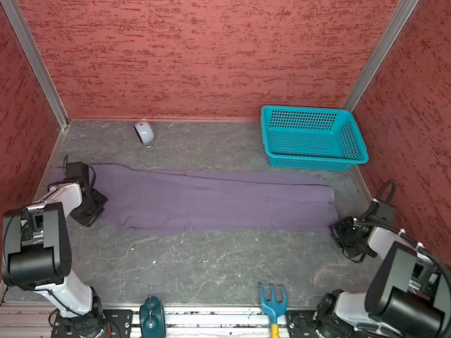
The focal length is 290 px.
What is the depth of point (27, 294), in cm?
80.7
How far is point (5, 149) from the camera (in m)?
0.89
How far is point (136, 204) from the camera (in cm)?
96.7
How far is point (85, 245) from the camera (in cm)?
89.4
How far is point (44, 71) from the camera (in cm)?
106.7
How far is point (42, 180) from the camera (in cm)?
110.2
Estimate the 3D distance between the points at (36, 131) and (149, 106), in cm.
43.9
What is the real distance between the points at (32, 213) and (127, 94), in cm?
73.6
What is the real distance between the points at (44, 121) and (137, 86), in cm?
38.9
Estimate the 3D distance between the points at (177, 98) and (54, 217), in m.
0.78
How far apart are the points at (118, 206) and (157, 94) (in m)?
0.47
